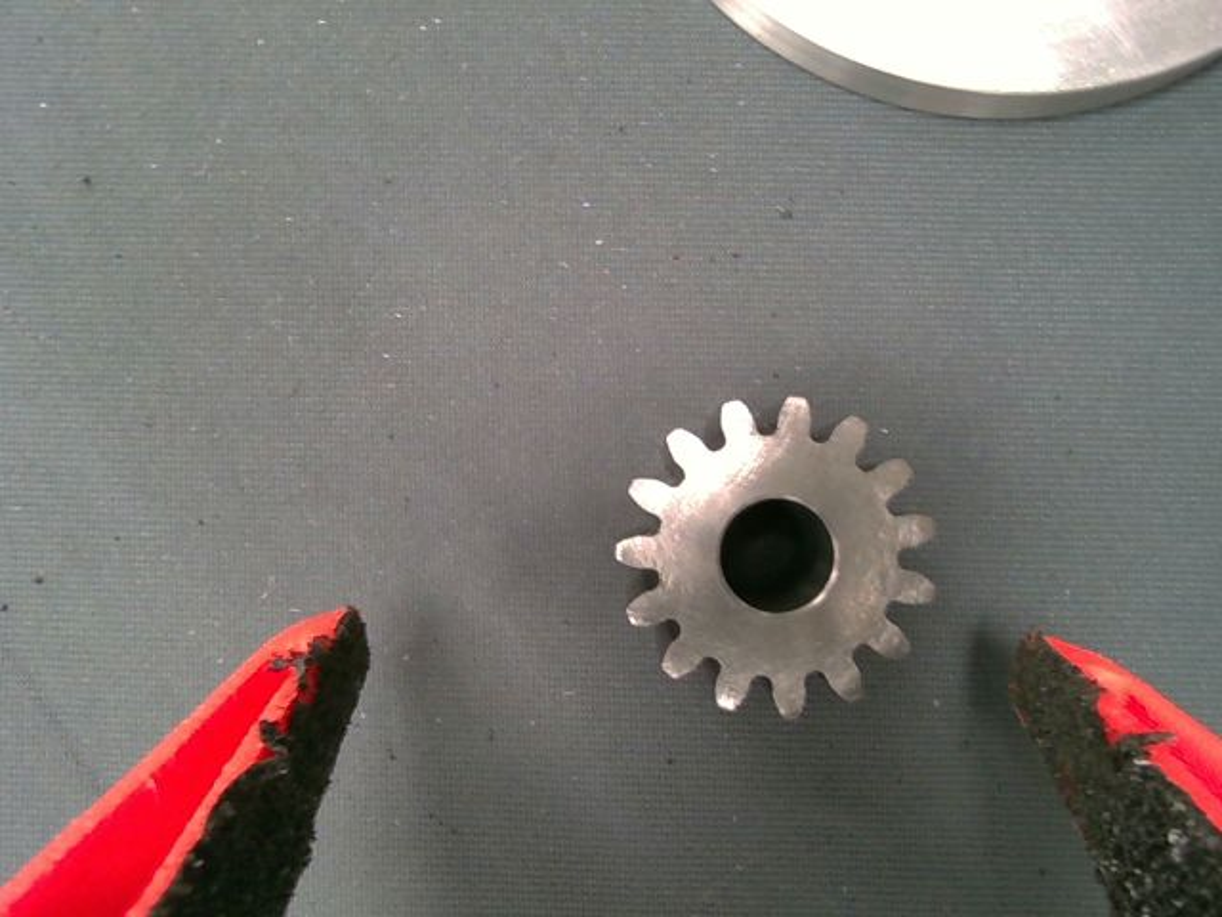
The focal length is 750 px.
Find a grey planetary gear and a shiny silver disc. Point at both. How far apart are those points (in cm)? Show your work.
Grey planetary gear: pixel (778, 543), depth ≈ 11.0 cm
Shiny silver disc: pixel (974, 58), depth ≈ 11.5 cm
Offset across the image ≈ 8.2 cm
Depth offset = 11.5 - 11.0 = 0.5 cm
Distance = √(offset across the image² + depth offset²) = √(8.2² + 0.5²) = 8.2 cm
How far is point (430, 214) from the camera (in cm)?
12.2
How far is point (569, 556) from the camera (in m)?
0.12
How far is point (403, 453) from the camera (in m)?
0.12
